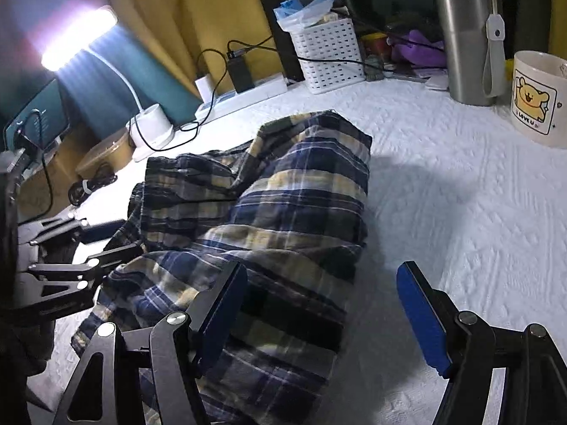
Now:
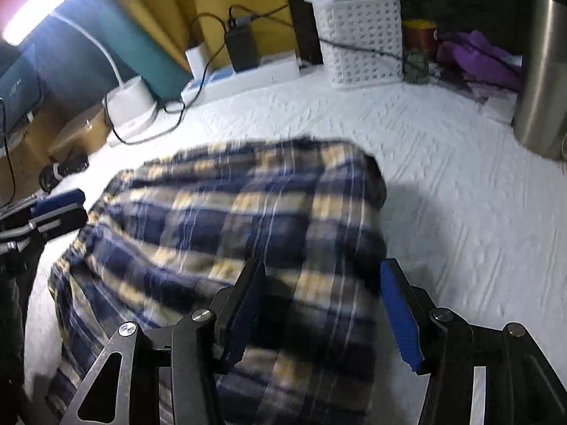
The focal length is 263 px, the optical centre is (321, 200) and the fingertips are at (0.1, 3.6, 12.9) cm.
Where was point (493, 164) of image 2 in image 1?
[433, 115]
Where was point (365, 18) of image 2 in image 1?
[328, 37]
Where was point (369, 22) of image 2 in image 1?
[331, 40]
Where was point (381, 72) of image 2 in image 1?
[347, 76]
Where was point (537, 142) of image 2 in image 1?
[467, 95]
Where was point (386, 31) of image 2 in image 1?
[345, 44]
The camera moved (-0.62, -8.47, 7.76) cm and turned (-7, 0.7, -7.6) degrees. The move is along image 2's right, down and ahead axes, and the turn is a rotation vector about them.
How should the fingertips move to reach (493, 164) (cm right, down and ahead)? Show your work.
In image 1: (433, 115)
Lens distortion: too large to triangulate
Depth by eye: about 19.1 cm
Right of the camera: about 15.0 cm
Down from the camera: about -3.1 cm
Offset = (right, down, depth) - fingertips = (15.0, -3.1, 19.1) - (0.1, 3.6, 12.9) = (14.9, -6.7, 6.2) cm
Between the fingers? no
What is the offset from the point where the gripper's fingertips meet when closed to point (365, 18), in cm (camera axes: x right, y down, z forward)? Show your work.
In image 1: (328, 37)
Lens distortion: large, but it has little effect on this depth
With the camera's turn undone = (328, 37) rotated by (7, -0.7, 7.6) degrees = (351, -9)
Parallax in y = -9 - 18 = -27 px
Pixels from centre = -9 - 200 = -209 px
Depth = (focal length * move down - pixels from centre * move ahead) / parallax = (263 * (-8.47) - (-209) * 7.76) / (-27) = (-2227.61 - (-1621.84)) / (-27) = -605.77 / (-27) = 22.4 cm
Right of the camera: about 4.6 cm
Down from the camera: about -19.1 cm
Offset = (right, down, depth) - fingertips = (4.6, -19.1, 22.4) - (0.1, 3.6, 12.9) = (4.5, -22.7, 9.5) cm
Between the fingers? no
